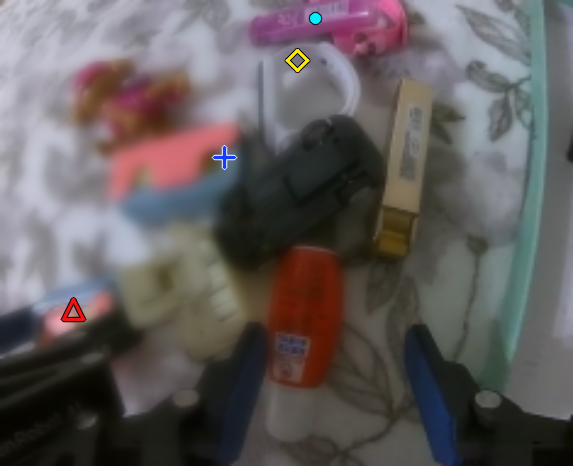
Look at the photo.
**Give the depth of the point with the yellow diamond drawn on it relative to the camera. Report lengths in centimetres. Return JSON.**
{"value_cm": 16.6}

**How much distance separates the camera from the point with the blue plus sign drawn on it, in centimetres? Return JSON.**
{"value_cm": 15.3}

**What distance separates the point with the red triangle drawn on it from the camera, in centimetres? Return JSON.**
{"value_cm": 14.7}

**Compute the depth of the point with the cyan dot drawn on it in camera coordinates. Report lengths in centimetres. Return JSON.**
{"value_cm": 15.7}

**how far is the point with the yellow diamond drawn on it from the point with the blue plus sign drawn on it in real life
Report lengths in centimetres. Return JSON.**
{"value_cm": 6.4}

